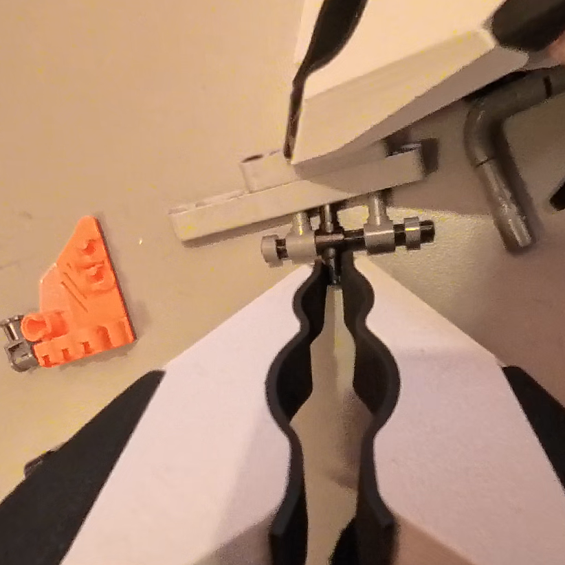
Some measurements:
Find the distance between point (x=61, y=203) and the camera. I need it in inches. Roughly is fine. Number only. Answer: 7
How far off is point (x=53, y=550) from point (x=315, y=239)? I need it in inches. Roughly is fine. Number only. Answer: 4
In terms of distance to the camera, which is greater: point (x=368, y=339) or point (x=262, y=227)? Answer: point (x=262, y=227)
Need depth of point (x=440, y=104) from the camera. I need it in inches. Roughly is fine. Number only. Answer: 4
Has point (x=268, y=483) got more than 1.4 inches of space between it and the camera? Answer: yes
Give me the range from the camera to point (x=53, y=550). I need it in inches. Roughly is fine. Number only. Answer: 3
